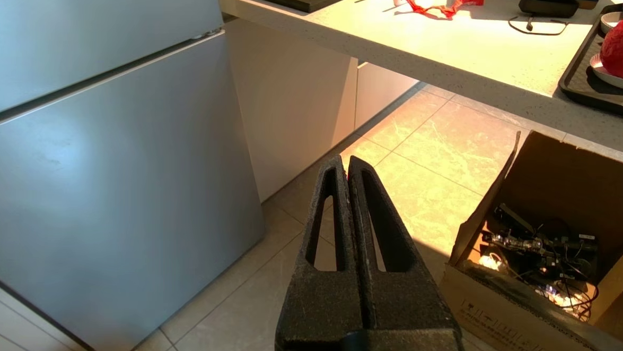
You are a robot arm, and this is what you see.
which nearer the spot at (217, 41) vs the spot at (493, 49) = the spot at (493, 49)
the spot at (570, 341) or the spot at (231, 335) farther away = the spot at (231, 335)
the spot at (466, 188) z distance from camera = 136.9 cm
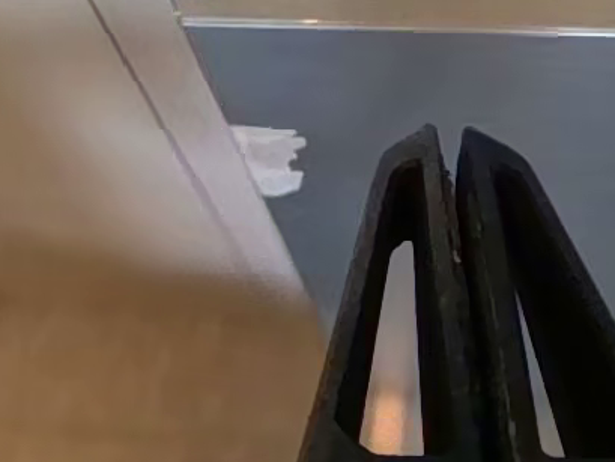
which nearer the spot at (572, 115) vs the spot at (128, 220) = the spot at (572, 115)
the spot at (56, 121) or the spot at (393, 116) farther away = the spot at (56, 121)
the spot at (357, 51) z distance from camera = 43.2 cm
